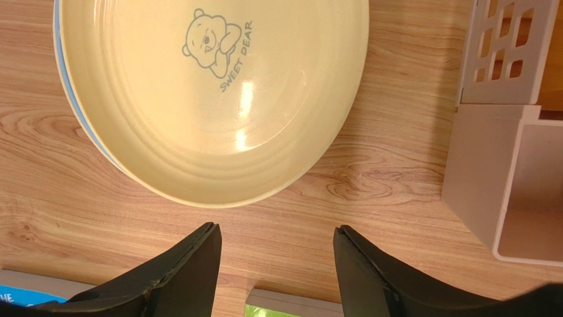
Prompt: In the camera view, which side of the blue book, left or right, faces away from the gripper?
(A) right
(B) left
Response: (B) left

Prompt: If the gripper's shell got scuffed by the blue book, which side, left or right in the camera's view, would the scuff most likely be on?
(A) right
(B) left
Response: (B) left

